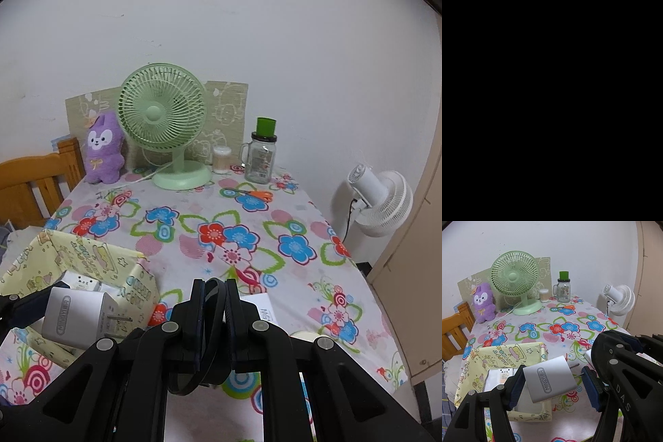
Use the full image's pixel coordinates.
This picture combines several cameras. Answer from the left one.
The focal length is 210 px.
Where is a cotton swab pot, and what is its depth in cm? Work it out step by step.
Position in the image: (222, 160)
Edges: (220, 174), (222, 145)
Apparent size = sqrt((222 - 220)^2 + (174 - 145)^2) = 29 px
Physical size: about 8.6 cm
Distance from the camera = focal length * physical size / apparent size = 210 * 8.6 / 29 = 62.3 cm
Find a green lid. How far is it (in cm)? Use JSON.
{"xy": [265, 127], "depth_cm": 48.5}
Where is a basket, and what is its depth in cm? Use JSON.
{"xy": [85, 255], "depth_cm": 25.3}
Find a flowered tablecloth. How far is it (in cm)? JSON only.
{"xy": [249, 238], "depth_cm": 40.0}
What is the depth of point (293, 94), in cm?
53.0
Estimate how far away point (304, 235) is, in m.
0.413
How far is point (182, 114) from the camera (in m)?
0.379
